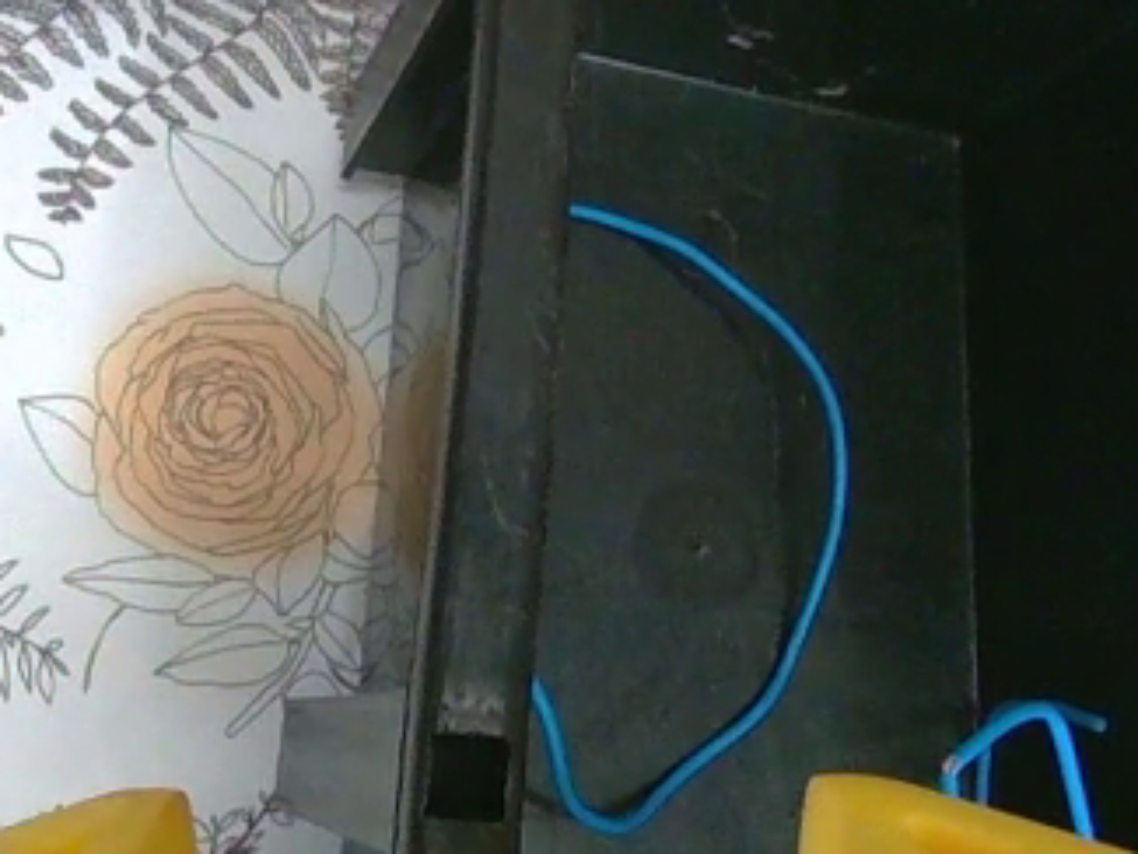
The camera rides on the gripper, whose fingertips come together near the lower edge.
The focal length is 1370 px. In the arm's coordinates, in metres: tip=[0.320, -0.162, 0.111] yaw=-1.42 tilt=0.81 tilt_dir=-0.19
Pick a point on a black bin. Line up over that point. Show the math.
Black bin: at (992, 43)
Spot straight below the gripper: (424, 839)
Gap right in the image ≈ 0.104 m
Gap up in the image ≈ 0.111 m
Image right, in the arm's axes = (cos(yaw), sin(yaw)) = (cos(-1.42), sin(-1.42)) = (0.150, -0.989)
Image up, in the arm's axes = (-sin(yaw), cos(yaw)) = (0.989, 0.150)
Move = gap right × image right + gap up × image up = 0.104 × (0.150, -0.989) + 0.111 × (0.989, 0.150) = (0.125, -0.086) m
Target = tip + move = (0.320, -0.162) + (0.125, -0.086) = (0.445, -0.248) m
Length of the move = √(0.125² + (-0.086)²) = 0.152 m
Already lined up (within 0.02 m)? 0.152 ≥ 0.02, so no
